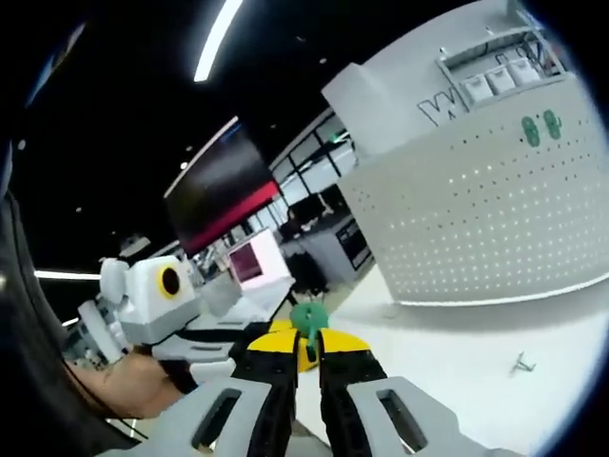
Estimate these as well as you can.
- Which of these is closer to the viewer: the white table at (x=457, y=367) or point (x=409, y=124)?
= white table at (x=457, y=367)
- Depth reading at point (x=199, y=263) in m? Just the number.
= 4.623
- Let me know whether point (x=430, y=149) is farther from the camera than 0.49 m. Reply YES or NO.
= NO
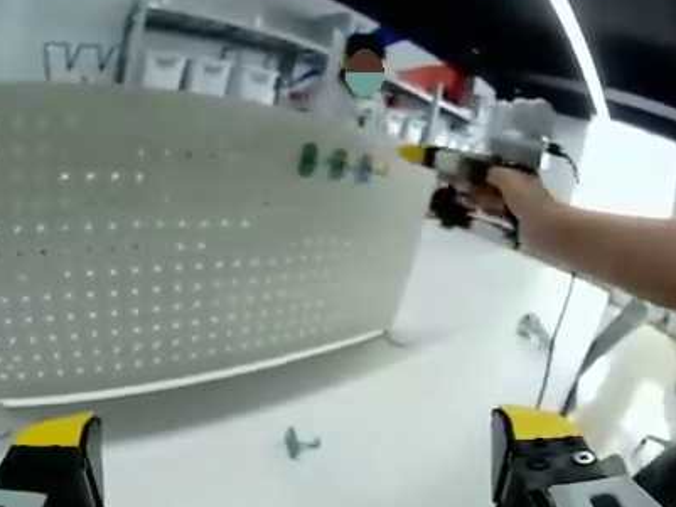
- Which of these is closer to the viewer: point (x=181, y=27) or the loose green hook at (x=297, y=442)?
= loose green hook at (x=297, y=442)
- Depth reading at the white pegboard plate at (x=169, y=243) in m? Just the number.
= 0.358
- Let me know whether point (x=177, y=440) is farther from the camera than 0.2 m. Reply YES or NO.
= YES
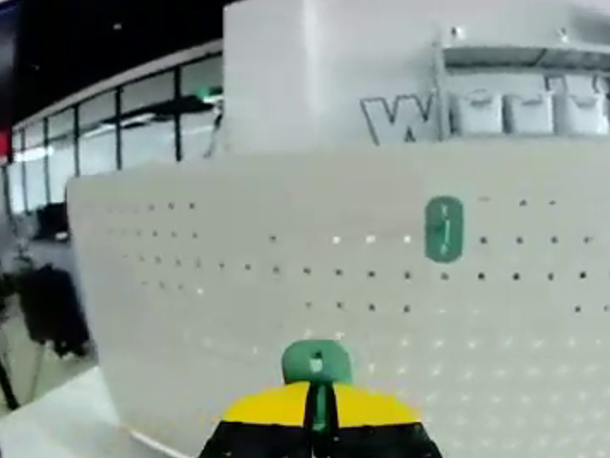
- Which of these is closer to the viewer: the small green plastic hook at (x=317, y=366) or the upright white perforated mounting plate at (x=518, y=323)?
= small green plastic hook
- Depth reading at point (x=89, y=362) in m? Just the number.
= 2.047
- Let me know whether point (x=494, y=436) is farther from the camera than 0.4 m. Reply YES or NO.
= NO
